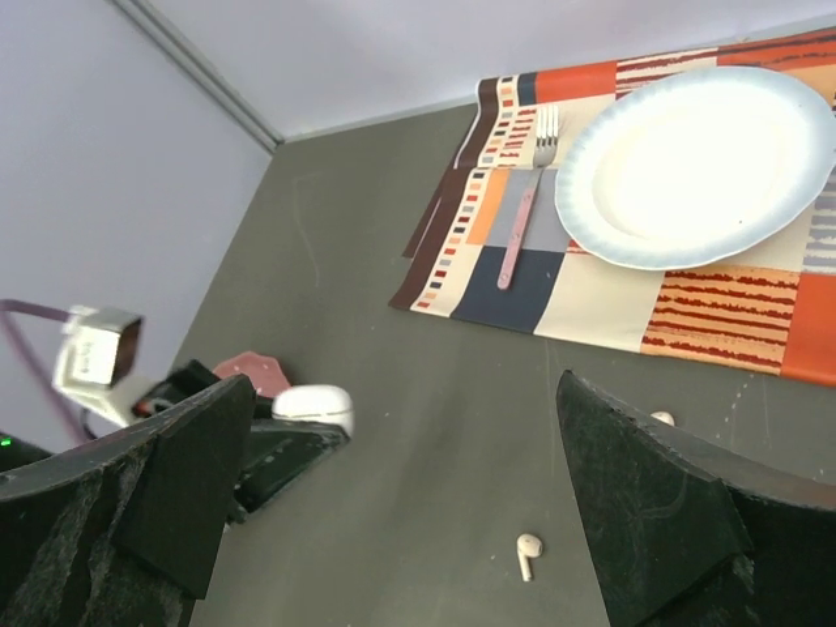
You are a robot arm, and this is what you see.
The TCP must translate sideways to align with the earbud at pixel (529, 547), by 86 millimetres to the right.
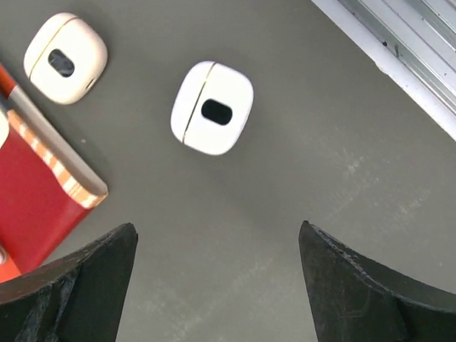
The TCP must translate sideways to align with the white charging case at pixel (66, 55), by 96 millimetres to the left.
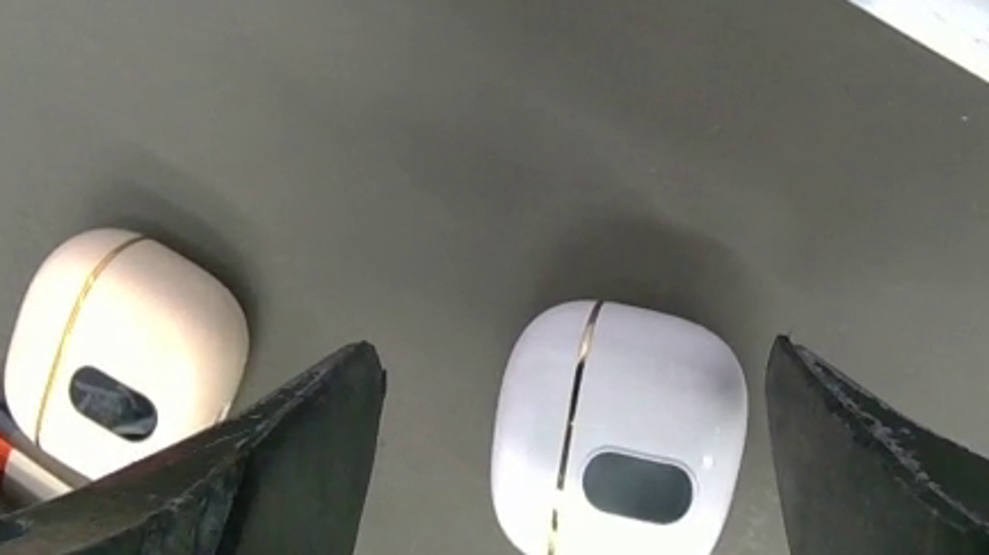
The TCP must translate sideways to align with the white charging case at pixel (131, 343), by 85 millimetres to the left.
